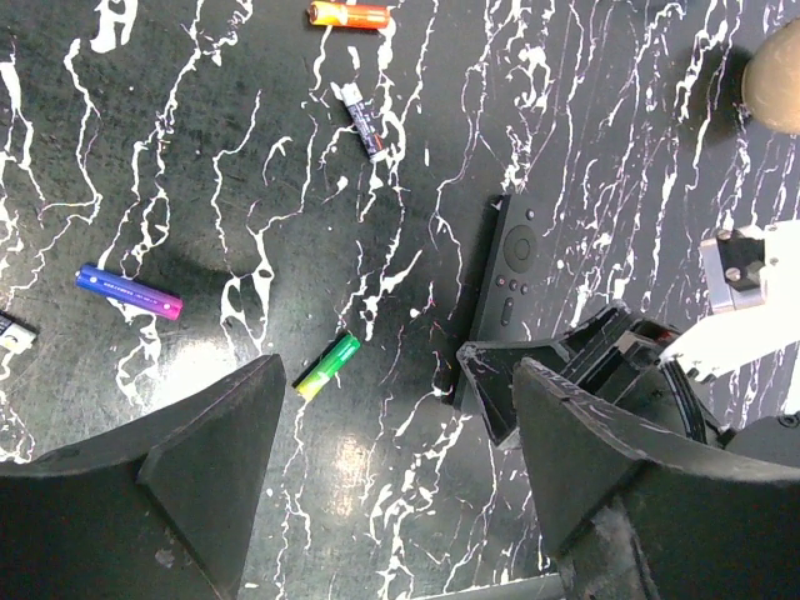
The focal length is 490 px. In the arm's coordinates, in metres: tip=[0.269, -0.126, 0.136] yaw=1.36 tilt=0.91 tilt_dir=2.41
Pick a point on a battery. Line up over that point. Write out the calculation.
Battery: at (348, 344)
Where the gripper would land: (266, 316)
Offset right in the picture ≈ 0.044 m
Offset up in the picture ≈ -0.017 m
Picture right, in the arm's axes = (cos(yaw), sin(yaw)) = (cos(1.36), sin(1.36)) = (0.209, 0.978)
Picture up, in the arm's axes = (-sin(yaw), cos(yaw)) = (-0.978, 0.209)
Move = offset right × picture right + offset up × picture up = 0.044 × (0.209, 0.978) + (-0.017) × (-0.978, 0.209) = (0.026, 0.039) m
Goal = tip + move = (0.269, -0.126) + (0.026, 0.039) = (0.295, -0.087) m
Distance to move = √(0.026² + 0.039²) = 0.047 m
Lined up before moving (within 0.02 m)? 0.047 ≥ 0.02, so no
